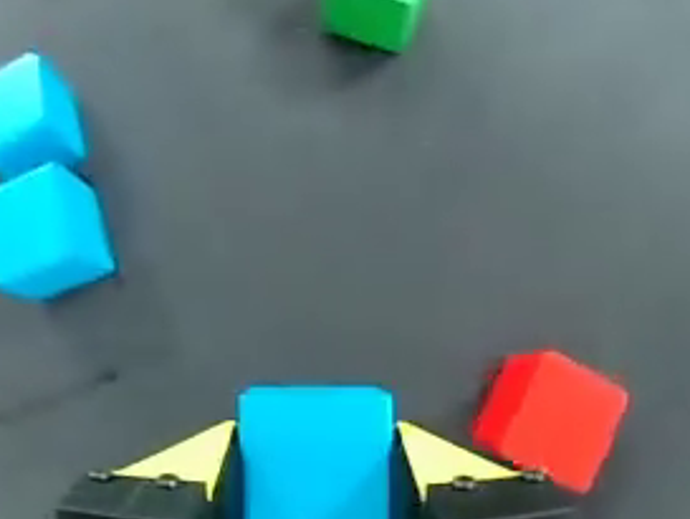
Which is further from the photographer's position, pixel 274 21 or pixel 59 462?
pixel 274 21

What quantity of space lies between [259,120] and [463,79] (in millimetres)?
74

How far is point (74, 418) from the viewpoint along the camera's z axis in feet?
0.497

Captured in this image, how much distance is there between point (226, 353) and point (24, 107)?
100 millimetres

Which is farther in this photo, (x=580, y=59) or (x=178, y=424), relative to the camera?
(x=580, y=59)

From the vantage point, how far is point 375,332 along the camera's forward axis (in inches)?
6.34

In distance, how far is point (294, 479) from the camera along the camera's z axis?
10.1 cm

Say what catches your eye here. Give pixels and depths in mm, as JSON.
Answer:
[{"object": "red cube", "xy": [549, 421], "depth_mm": 129}]

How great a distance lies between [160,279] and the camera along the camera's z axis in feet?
0.530

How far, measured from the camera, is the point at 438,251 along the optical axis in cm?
16.7

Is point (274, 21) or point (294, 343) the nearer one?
point (294, 343)

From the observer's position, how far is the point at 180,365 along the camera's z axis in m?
0.157

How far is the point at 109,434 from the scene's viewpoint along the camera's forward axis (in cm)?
15.1

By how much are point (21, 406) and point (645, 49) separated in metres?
0.276

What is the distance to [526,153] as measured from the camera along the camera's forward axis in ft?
0.572

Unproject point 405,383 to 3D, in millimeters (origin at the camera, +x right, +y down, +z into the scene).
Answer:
(19, 38, 159)

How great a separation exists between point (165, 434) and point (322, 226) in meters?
0.082

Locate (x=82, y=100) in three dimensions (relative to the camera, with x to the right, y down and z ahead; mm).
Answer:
(-96, -58, 172)
